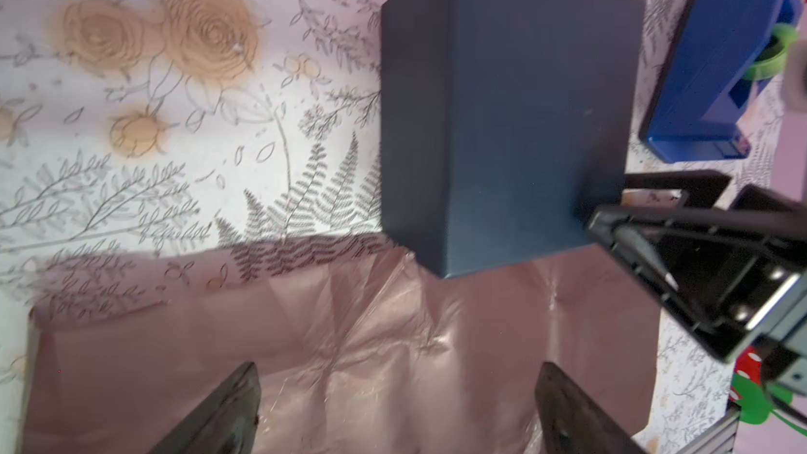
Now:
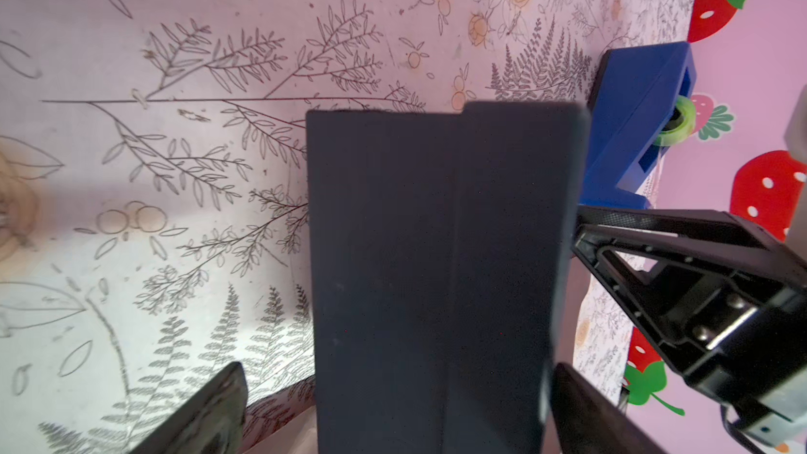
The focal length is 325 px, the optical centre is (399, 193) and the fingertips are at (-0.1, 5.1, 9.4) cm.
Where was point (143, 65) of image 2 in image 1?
out of view
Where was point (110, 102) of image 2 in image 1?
out of view
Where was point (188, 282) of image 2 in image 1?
[329, 120]
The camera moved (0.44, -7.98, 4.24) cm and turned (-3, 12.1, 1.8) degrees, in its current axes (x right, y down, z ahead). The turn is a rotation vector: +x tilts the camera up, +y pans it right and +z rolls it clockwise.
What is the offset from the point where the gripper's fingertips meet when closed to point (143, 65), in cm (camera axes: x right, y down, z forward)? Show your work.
Match in image 1: out of view, so can't triangulate
Estimated depth ≈ 11.0 cm
Right of the camera ≈ -8.7 cm
Down from the camera ≈ -4.1 cm
Offset = (right, down, depth) - fingertips = (-8.7, -4.1, 11.0) - (-0.1, 5.1, 9.4) = (-8.6, -9.2, 1.6) cm
Is that point where the fingertips would close? no
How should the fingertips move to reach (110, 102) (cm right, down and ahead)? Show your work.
Match in image 1: out of view, so can't triangulate
Estimated depth ≈ 10.7 cm
Right of the camera ≈ -9.5 cm
Down from the camera ≈ -2.8 cm
Offset = (right, down, depth) - fingertips = (-9.5, -2.8, 10.7) - (-0.1, 5.1, 9.4) = (-9.4, -7.9, 1.3) cm
Is that point where the fingertips would close? no
